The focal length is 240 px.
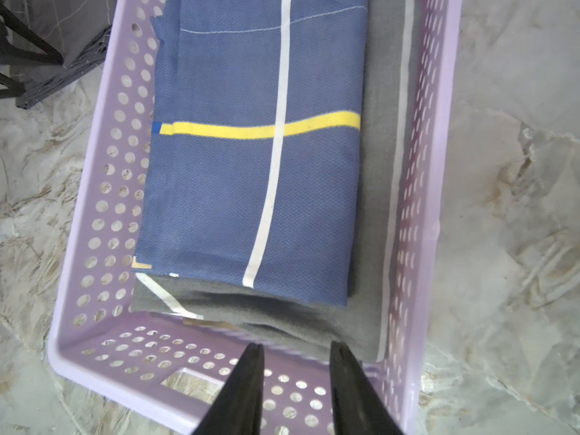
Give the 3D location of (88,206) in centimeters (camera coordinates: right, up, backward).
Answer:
(-16.0, 0.8, -20.0)

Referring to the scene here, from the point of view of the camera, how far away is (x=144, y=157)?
238 mm

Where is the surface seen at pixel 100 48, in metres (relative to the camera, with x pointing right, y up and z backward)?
(-0.240, 0.200, -0.318)

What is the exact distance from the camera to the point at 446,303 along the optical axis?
186 mm

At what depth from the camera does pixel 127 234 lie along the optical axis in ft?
0.757

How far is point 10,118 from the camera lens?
37.8cm

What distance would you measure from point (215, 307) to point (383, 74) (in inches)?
7.55

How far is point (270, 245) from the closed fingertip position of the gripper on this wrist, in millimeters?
76

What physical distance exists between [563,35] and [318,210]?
229mm

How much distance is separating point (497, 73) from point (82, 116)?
18.21 inches

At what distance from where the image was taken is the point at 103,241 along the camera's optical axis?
213 millimetres

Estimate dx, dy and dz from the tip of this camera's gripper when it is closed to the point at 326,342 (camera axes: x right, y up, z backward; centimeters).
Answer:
(1.9, -2.2, -5.6)

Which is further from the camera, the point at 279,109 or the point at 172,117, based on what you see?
the point at 172,117

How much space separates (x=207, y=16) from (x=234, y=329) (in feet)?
0.840

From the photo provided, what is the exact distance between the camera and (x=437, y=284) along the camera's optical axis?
0.619 feet

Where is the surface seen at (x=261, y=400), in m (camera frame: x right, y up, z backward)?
(-0.010, -0.063, -0.091)

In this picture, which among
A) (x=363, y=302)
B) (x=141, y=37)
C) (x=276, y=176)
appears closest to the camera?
(x=363, y=302)

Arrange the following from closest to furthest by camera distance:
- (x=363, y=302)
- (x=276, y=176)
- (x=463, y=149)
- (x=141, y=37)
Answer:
(x=363, y=302), (x=276, y=176), (x=463, y=149), (x=141, y=37)

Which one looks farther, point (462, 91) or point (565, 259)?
point (462, 91)

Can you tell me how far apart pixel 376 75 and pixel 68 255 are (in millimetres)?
259

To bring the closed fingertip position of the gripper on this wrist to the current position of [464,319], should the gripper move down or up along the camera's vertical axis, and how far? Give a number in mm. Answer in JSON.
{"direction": "down", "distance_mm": 22}

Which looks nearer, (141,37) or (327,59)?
(327,59)

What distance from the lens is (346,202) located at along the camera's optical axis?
149mm

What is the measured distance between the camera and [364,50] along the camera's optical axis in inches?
6.36

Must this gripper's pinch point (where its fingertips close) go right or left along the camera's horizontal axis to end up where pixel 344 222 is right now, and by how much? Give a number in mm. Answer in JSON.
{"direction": "right", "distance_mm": 30}

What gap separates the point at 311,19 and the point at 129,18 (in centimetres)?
15.6

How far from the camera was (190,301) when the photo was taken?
18.7cm
